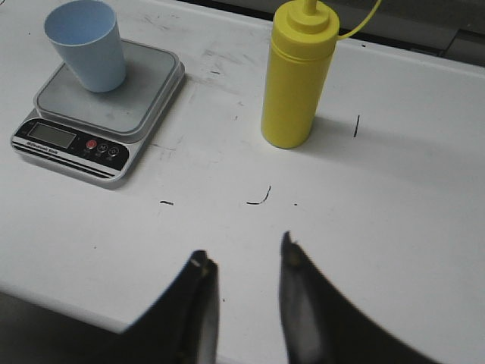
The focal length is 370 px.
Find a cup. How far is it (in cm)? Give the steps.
Location: (81, 26)
Edge pixels: (65, 61), (117, 27)
Size in the image = sqrt((117 - 65)^2 + (61 - 27)^2) = 62 px
Physical size: about 6.8 cm
Depth = focal length * physical size / size in the image = 370 * 6.8 / 62 = 40.6 cm
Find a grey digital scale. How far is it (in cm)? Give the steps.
Location: (83, 134)
Edge pixels: (50, 78), (150, 135)
Size in the image = sqrt((150 - 50)^2 + (135 - 78)^2) = 115 px
Physical size: about 14.9 cm
Depth = focal length * physical size / size in the image = 370 * 14.9 / 115 = 47.9 cm
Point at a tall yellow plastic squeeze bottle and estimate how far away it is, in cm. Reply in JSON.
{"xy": [305, 37], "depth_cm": 32.7}
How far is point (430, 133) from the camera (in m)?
0.485
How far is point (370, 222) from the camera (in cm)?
41.8
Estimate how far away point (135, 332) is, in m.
0.071
